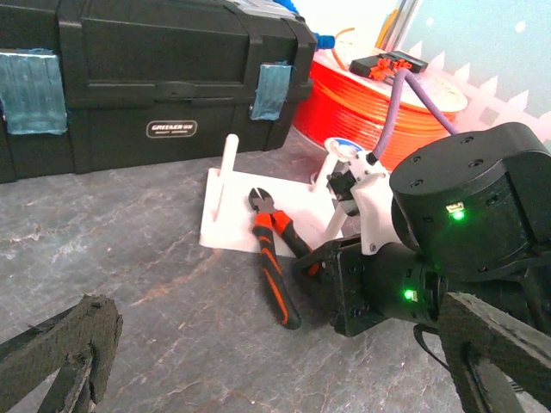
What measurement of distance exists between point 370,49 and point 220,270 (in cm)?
58.8

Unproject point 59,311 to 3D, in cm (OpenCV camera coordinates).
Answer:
(-17.4, 7.9, 26.1)

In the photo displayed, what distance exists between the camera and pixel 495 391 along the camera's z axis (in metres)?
0.079

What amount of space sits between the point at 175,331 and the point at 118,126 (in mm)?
227

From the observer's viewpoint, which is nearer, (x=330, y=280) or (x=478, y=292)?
(x=478, y=292)

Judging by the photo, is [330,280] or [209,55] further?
[209,55]

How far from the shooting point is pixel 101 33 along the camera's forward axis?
0.962 ft

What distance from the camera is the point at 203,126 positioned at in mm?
421

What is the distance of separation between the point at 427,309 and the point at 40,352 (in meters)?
0.200

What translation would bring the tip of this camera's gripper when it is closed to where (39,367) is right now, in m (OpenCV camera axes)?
(-0.049, -0.002, -0.029)

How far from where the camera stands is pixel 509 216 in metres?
0.160

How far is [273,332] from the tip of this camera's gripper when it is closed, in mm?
211

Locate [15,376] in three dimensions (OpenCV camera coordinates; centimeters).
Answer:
(-4.9, 3.0, 6.1)

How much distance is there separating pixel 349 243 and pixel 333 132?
0.325m

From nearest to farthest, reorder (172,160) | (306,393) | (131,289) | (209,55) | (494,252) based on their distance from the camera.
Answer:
(494,252), (306,393), (131,289), (209,55), (172,160)

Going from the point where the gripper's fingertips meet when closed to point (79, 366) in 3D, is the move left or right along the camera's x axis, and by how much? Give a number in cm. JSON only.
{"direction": "left", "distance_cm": 5.1}

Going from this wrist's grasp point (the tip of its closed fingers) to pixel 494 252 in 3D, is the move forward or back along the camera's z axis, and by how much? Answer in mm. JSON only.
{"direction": "forward", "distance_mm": 73}

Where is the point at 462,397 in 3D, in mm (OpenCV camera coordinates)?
(46, 47, 84)

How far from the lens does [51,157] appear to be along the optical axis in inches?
13.80

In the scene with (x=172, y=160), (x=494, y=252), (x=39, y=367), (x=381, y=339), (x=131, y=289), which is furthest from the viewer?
(x=172, y=160)

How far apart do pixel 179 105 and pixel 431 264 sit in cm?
31.3

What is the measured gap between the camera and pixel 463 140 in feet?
0.583

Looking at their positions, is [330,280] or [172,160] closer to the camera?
[330,280]

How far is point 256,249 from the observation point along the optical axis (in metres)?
0.360

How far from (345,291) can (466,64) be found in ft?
2.232

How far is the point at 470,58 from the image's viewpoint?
696 mm

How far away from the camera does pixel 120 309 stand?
0.275m
